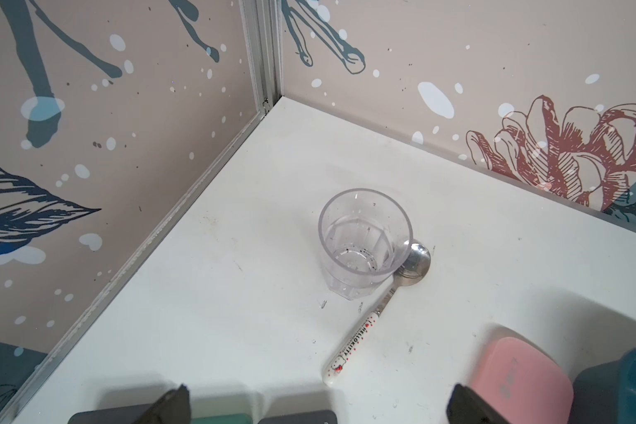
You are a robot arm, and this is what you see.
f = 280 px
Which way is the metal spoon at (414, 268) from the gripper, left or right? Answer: right
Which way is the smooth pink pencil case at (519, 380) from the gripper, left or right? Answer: right
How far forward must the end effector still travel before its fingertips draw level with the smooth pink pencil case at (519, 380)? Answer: about 116 millimetres
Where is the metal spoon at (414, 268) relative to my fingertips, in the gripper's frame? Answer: 104 millimetres right / 76 millimetres down / 199 millimetres forward
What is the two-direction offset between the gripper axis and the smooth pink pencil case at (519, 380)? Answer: 187 millimetres right / 139 millimetres down
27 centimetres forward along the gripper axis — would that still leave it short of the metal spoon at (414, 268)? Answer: no
